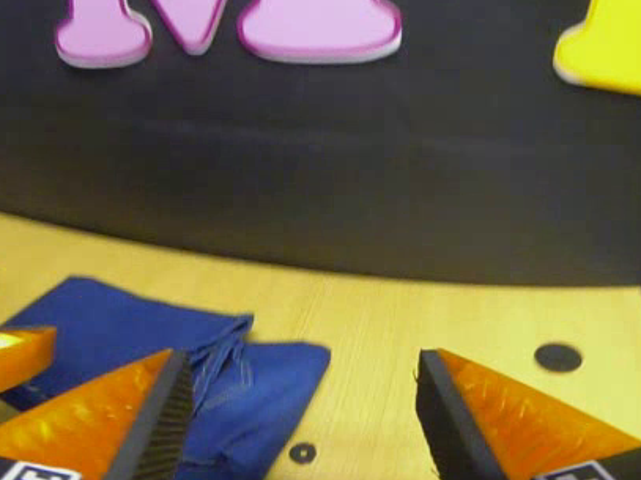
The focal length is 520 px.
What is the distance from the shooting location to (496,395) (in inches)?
4.86

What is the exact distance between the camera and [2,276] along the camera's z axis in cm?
65.4

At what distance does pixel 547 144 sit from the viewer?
18.07 inches

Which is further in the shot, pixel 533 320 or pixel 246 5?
pixel 533 320

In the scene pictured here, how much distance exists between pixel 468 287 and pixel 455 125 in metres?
0.255

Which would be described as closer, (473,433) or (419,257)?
(473,433)

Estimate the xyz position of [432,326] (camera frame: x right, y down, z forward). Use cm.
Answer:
(12.8, 11.7, 56.8)

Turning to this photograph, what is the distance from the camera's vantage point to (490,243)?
0.567 meters

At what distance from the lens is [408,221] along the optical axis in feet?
1.853

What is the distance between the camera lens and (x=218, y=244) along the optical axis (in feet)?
2.166

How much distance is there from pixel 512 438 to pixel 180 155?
0.525 m

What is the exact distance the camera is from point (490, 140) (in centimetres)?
47.0

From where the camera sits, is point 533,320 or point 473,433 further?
point 533,320

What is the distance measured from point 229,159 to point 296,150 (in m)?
0.082

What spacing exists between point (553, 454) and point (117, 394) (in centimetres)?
10.8

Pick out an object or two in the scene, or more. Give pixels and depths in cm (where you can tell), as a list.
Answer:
- jeans (205,384)
- table (558,358): 51.4 cm

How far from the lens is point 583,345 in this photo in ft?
1.724

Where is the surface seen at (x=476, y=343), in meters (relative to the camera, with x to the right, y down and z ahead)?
(0.174, 0.138, 0.542)
